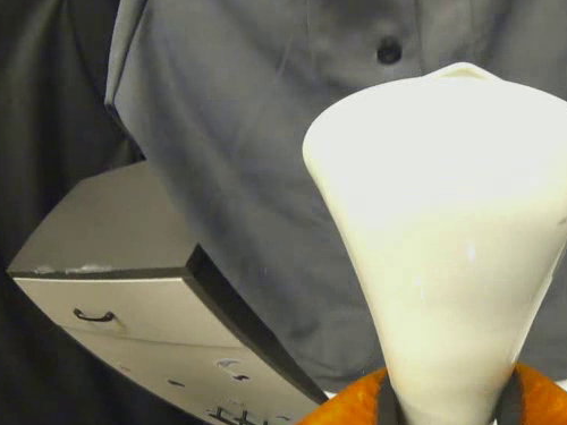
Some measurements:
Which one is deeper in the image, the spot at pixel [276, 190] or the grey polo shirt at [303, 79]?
The spot at pixel [276, 190]
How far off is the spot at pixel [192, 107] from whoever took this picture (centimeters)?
27.1cm
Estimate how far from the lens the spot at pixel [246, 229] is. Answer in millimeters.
320mm
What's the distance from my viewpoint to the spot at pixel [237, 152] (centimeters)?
27.9cm
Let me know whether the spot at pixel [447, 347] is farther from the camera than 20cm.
No
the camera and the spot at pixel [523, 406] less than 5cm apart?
No
